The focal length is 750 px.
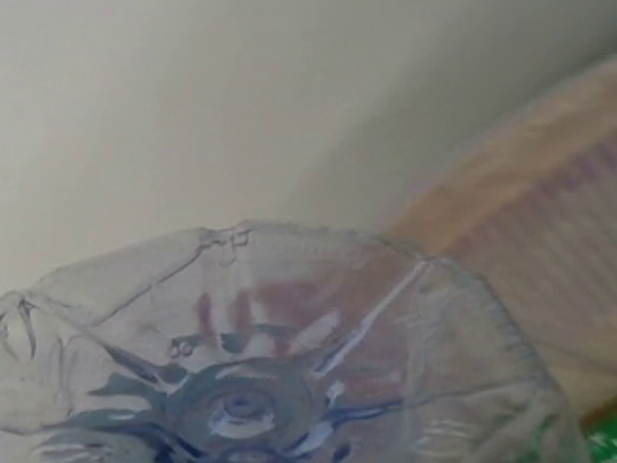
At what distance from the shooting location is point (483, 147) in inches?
8.68

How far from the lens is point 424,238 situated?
230mm

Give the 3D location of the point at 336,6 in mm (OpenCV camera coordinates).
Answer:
(17, -141, 484)

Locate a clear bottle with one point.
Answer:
(232, 456)

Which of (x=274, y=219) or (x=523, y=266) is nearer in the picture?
(x=523, y=266)

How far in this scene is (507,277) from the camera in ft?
0.83

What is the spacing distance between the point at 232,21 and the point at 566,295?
0.890 feet

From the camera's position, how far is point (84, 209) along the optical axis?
0.47m

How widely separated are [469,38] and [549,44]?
0.246 ft

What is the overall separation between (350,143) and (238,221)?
9.8 centimetres

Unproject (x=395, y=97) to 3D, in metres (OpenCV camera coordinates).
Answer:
(0.060, -0.094, 0.548)

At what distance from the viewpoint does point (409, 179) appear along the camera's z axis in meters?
0.59

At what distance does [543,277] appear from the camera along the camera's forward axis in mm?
262

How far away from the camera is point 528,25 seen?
0.57 metres

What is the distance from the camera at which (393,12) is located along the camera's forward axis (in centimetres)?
50.8

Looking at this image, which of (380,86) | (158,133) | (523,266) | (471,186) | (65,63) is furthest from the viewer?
(380,86)

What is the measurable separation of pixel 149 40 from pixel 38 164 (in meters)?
0.10

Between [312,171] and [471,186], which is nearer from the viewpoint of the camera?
[471,186]
